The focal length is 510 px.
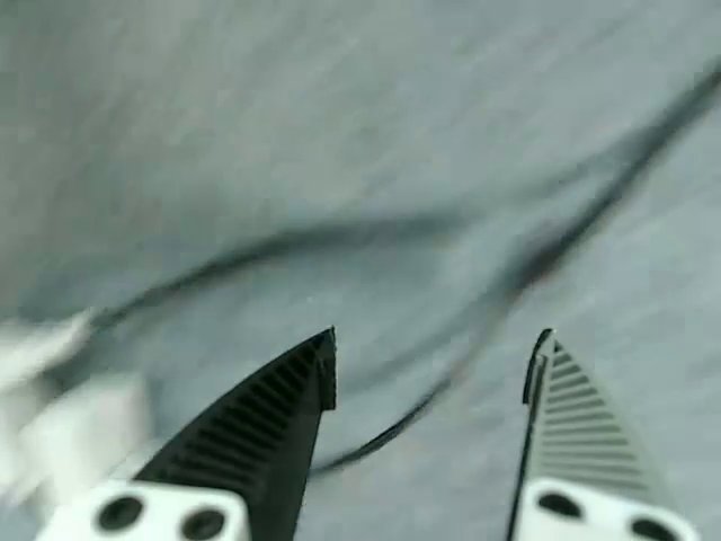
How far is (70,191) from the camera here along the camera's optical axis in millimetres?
173

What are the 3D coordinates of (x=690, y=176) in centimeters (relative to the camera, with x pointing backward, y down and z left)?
(-13.3, -2.5, -8.6)

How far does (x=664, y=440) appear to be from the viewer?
14.9cm

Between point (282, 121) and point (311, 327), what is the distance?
0.212 ft

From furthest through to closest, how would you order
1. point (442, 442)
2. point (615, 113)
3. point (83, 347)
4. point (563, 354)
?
point (83, 347), point (442, 442), point (615, 113), point (563, 354)

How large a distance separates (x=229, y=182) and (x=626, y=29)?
0.117 metres

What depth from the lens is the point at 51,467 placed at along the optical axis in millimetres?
162

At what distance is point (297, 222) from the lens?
15.8cm

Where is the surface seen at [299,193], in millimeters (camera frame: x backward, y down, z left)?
(-156, -24, 19)

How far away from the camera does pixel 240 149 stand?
15.7cm

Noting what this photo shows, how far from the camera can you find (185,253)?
168 mm

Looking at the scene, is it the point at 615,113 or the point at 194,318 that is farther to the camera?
the point at 194,318

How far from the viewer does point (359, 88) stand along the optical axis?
0.145 meters

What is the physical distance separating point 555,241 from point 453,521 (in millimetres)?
97

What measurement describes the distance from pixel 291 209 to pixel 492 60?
7.1 centimetres

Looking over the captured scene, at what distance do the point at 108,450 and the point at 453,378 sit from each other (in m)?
0.113

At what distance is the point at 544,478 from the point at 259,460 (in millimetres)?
47

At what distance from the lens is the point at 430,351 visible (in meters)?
0.158

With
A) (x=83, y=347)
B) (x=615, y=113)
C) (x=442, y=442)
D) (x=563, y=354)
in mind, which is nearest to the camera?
(x=563, y=354)

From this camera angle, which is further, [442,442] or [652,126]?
[442,442]

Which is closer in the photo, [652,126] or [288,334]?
[652,126]

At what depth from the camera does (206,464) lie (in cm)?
8.5

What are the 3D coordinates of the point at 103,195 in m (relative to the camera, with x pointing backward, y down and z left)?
(-0.170, -0.025, 0.086)
